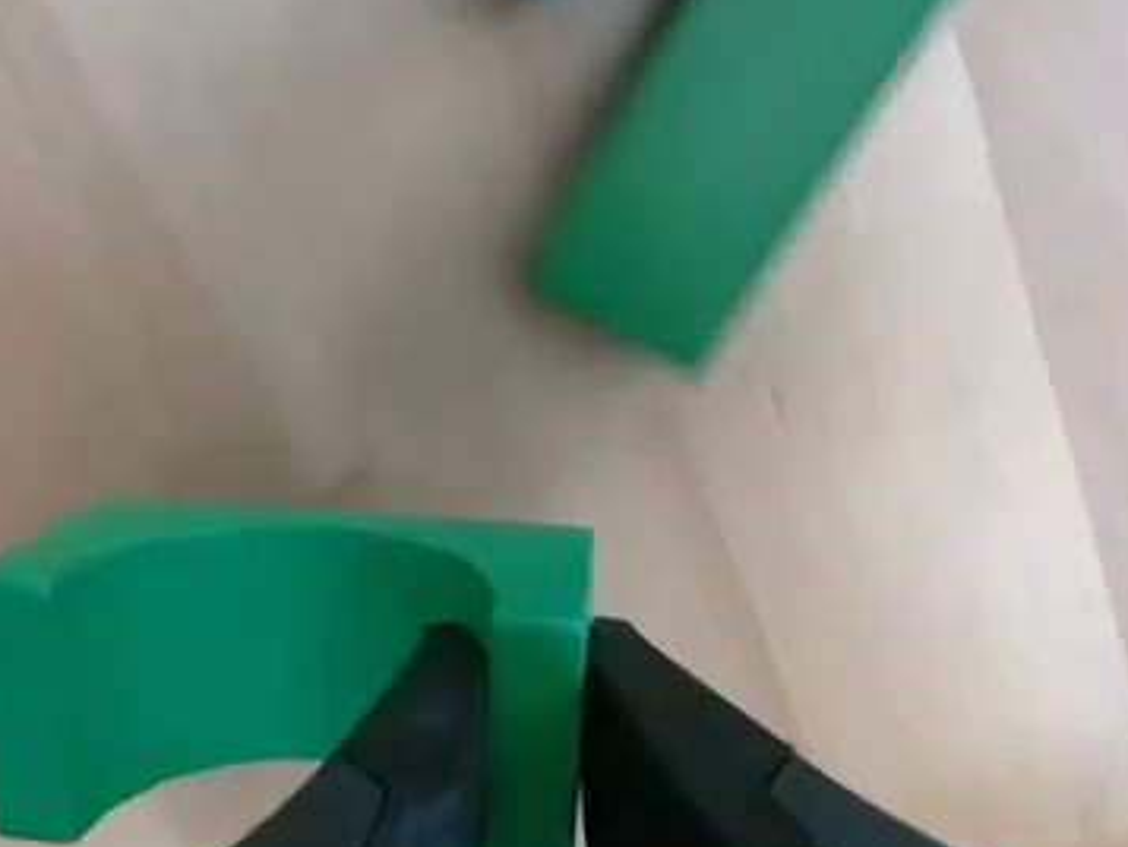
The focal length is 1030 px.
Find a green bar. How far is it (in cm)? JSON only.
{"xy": [797, 26], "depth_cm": 10.5}
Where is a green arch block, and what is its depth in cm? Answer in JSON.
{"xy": [194, 630], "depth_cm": 10.9}
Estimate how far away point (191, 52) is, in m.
0.12
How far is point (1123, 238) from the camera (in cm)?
12.6
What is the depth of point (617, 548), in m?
0.14
